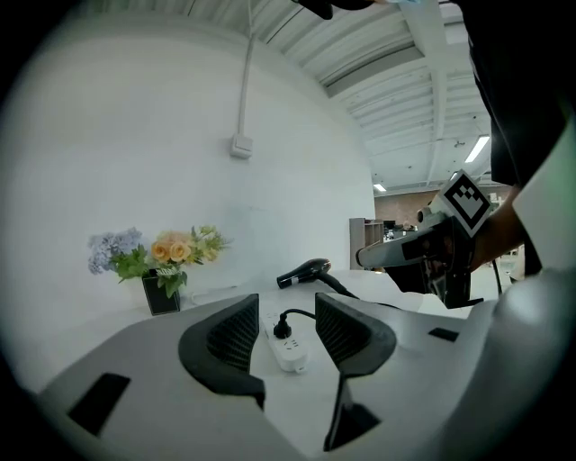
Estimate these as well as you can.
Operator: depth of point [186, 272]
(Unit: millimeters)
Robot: That's 409 mm.
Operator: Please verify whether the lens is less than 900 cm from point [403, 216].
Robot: yes
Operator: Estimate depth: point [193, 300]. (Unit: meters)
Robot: Maybe 0.386 m.
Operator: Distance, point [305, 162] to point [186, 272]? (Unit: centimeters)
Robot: Close to 87.2 cm.
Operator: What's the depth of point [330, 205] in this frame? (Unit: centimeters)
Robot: About 100.7 cm.
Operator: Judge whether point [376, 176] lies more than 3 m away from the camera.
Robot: yes
